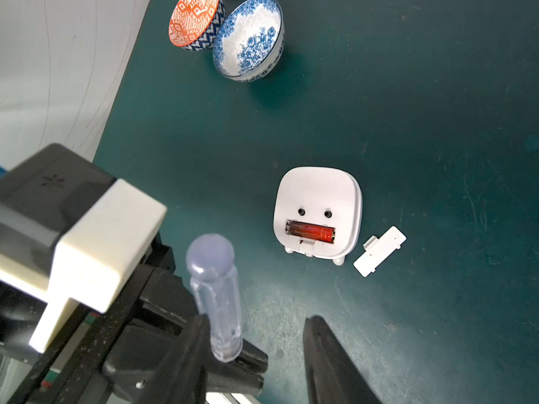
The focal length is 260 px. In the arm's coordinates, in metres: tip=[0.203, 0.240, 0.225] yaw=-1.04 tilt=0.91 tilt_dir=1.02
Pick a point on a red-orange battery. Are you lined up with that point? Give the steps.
Red-orange battery: at (301, 229)
Spot straight below the gripper: (358, 296)
Gap right in the image ~ -0.045 m
Gap up in the image ~ 0.064 m
Image right, in the arm's axes = (cos(yaw), sin(yaw)) = (cos(-1.04), sin(-1.04)) = (0.506, -0.862)
Image up, in the arm's axes = (-sin(yaw), cos(yaw)) = (0.862, 0.506)
Move = gap right * image right + gap up * image up = -0.045 * (0.506, -0.862) + 0.064 * (0.862, 0.506) = (0.032, 0.071) m
Target = tip + move = (0.203, 0.240) + (0.032, 0.071) = (0.235, 0.311) m
Distance to move = sqrt(0.032**2 + 0.071**2) = 0.078 m
Lined up (within 0.02 m)? 0.078 >= 0.02, so no
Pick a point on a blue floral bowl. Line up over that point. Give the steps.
Blue floral bowl: at (248, 44)
Spot straight below the gripper: (358, 296)
Gap right in the image ~ -0.110 m
Gap up in the image ~ 0.331 m
Image right, in the arm's axes = (cos(yaw), sin(yaw)) = (cos(-1.04), sin(-1.04)) = (0.506, -0.862)
Image up, in the arm's axes = (-sin(yaw), cos(yaw)) = (0.862, 0.506)
Move = gap right * image right + gap up * image up = -0.110 * (0.506, -0.862) + 0.331 * (0.862, 0.506) = (0.230, 0.262) m
Target = tip + move = (0.203, 0.240) + (0.230, 0.262) = (0.433, 0.502) m
Distance to move = sqrt(0.230**2 + 0.262**2) = 0.349 m
Lined up already (within 0.02 m)? 0.349 >= 0.02, so no
